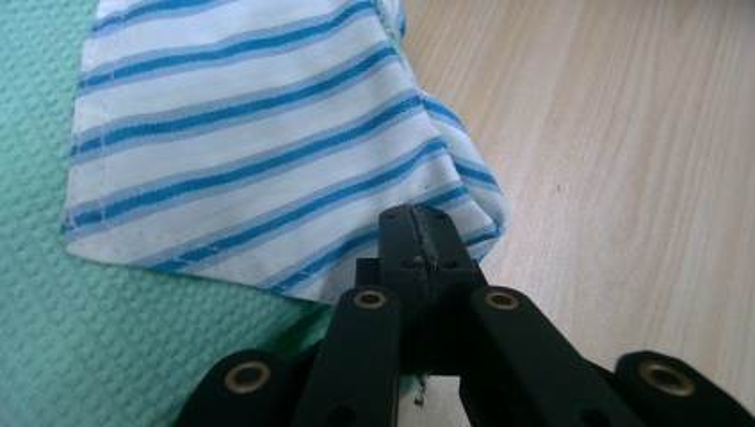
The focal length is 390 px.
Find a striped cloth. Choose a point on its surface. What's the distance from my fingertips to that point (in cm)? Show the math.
Where the fingertips would meet: at (410, 239), depth ≈ 11.4 cm
Striped cloth: at (262, 130), depth ≈ 12.0 cm
Forward = object depth - fingertip depth = 12.0 - 11.4 = 0.6 cm
Right of the fingertips ≈ -4.5 cm
Down from the fingertips ≈ -3.3 cm
Straight-line distance = √(forward² + right² + down²) = √(0.6² + (-4.5)² + (-3.3)²) = 5.6 cm
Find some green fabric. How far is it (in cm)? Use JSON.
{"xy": [116, 333], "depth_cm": 10.1}
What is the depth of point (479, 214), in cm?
10.0
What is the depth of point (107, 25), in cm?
12.4
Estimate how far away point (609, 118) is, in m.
0.140
